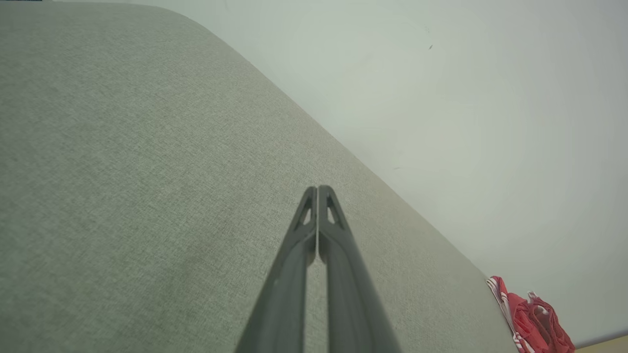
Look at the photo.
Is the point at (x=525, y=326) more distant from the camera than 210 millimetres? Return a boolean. true
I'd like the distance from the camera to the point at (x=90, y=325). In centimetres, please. It's 11.4 centimetres away.
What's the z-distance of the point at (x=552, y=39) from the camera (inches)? Roughly 18.1 inches from the viewpoint.
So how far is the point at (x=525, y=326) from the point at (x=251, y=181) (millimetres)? It's about 622 millimetres.
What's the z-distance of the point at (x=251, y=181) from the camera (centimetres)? It's roughly 23.4 centimetres from the lens.
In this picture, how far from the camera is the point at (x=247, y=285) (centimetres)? 17.7 centimetres from the camera.
